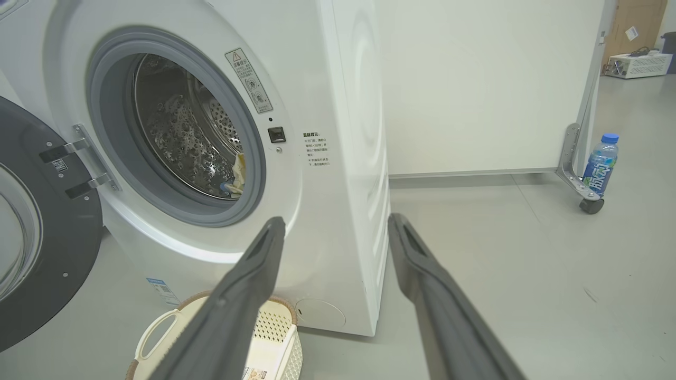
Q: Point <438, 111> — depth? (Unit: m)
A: Close to 0.820 m.
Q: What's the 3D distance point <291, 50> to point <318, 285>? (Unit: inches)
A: The distance is about 15.1 in.
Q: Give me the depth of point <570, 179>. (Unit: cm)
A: I'd say 80.8 cm.
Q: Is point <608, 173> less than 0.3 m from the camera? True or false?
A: False
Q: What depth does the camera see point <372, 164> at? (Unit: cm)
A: Roughly 50.8 cm.
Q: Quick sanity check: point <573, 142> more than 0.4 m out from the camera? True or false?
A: True
